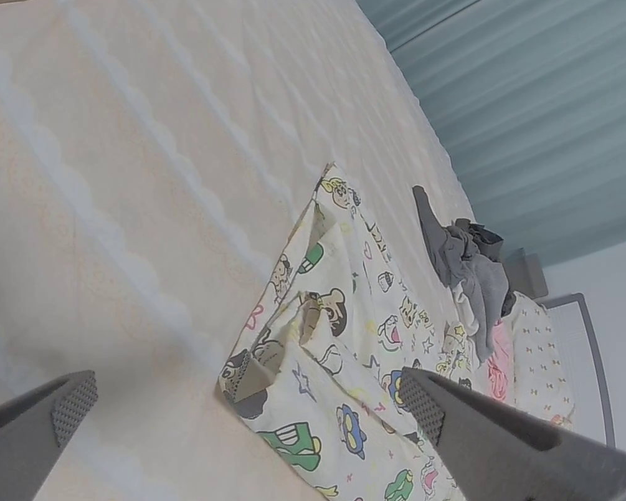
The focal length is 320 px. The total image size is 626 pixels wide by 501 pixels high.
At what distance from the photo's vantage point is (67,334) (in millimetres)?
117

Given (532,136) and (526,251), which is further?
(526,251)

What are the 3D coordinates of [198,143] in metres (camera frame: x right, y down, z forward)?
(-0.083, -0.079, 0.219)

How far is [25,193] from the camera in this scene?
11.2 centimetres

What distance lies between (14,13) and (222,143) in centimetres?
18.2

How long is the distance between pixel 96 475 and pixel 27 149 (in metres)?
0.164

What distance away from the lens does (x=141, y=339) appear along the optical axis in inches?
5.82

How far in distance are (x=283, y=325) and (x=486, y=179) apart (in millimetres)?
1831

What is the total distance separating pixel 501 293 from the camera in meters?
0.727

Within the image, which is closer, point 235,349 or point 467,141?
point 235,349

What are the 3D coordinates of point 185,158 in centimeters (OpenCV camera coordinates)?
(-8.7, -6.3, 20.4)

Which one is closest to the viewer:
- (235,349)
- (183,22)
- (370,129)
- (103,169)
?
(103,169)

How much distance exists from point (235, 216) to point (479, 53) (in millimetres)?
1593

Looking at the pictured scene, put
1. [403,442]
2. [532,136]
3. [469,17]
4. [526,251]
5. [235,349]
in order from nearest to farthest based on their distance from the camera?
[235,349] < [403,442] < [469,17] < [532,136] < [526,251]

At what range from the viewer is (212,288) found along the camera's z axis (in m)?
0.196

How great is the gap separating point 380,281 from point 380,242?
0.165ft

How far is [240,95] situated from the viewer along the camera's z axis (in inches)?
10.99

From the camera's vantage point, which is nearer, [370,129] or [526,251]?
[370,129]

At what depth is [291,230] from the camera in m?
0.282

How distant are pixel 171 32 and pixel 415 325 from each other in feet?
1.527

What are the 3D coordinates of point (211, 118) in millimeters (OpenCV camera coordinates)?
(-80, -107, 239)

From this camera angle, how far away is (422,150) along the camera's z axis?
0.883 m

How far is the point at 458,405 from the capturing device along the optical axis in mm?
76
